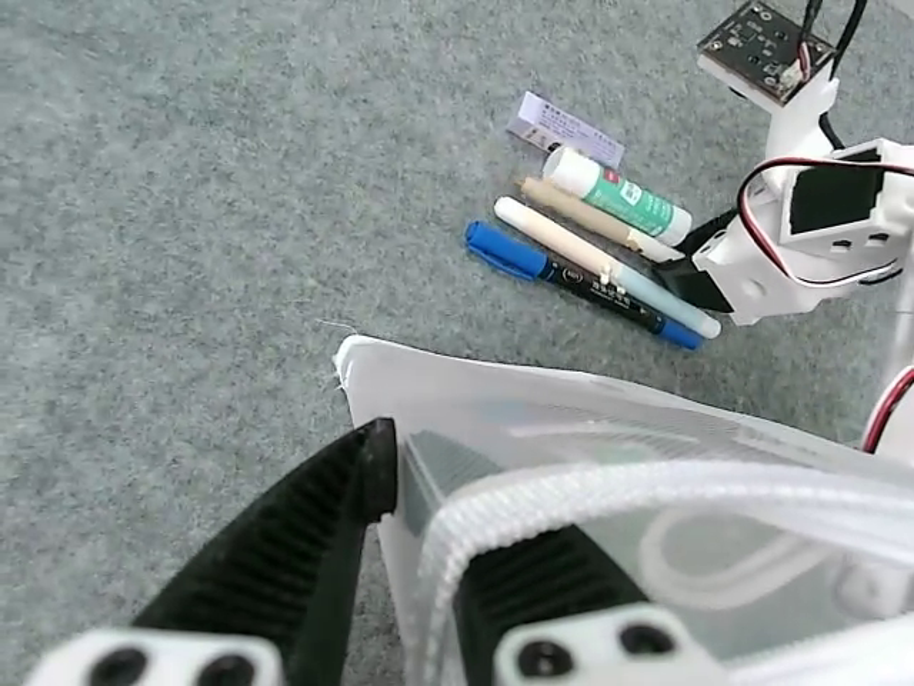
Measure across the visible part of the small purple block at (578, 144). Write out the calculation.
True span ≈ 5.7 cm
Endpoints: (518, 111), (617, 165)
Span in pixels = √((617 - 518)² + (165 - 111)²) = 113 px
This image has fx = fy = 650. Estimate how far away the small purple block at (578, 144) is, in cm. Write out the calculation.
Distance from the camera = focal length × true span / span in pixels = 650 × 5.7 / 113 = 32.8 cm
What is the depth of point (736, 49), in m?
0.24
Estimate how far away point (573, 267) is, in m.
0.30
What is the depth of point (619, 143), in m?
0.32
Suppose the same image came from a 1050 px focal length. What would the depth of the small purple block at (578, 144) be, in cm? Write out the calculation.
Distance from the camera = focal length × true span / span in pixels = 1050 × 5.7 / 113 = 53.0 cm
